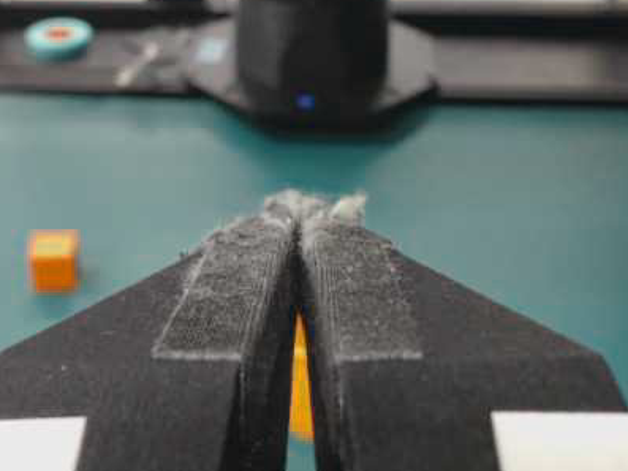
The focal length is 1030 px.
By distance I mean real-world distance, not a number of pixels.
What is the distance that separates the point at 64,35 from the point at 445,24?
1.135 feet

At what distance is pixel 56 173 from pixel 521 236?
0.325m

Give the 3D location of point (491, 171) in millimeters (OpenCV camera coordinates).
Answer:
(129, -47, 750)

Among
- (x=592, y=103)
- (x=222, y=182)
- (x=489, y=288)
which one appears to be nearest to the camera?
(x=489, y=288)

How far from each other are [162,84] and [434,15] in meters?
0.274

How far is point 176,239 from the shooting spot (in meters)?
0.662

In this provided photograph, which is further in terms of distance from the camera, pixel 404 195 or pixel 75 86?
pixel 75 86

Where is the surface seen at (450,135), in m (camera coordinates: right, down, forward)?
(0.105, -0.078, 0.795)

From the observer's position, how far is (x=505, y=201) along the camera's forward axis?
717 millimetres

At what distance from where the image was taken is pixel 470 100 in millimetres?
845

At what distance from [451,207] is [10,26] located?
1.527ft

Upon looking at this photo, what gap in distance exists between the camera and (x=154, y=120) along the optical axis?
0.796 m

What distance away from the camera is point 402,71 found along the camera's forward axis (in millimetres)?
825

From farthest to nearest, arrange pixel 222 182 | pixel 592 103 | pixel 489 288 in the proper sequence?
pixel 592 103 > pixel 222 182 > pixel 489 288

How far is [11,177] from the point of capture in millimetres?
716

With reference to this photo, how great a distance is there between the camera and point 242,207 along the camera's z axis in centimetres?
69.8

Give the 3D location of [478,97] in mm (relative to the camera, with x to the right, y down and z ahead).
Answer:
(135, -114, 842)

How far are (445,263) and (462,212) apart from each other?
0.064 m

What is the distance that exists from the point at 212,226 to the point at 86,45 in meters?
0.296

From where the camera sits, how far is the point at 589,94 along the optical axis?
33.43 inches

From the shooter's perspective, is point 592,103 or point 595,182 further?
point 592,103

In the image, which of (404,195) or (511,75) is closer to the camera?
(404,195)

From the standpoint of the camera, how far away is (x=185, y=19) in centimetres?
94.3
